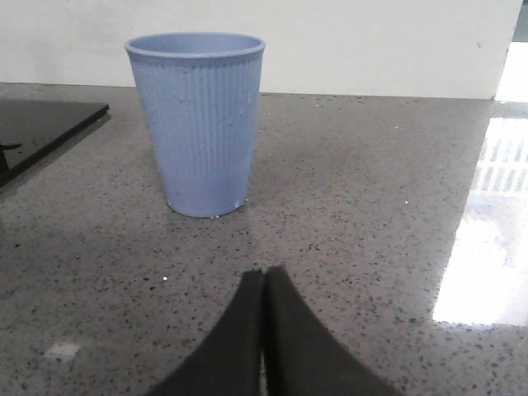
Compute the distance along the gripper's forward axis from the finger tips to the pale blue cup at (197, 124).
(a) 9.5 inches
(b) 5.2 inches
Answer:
(b) 5.2 inches
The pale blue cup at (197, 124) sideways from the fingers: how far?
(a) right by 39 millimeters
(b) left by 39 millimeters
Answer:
(b) left by 39 millimeters
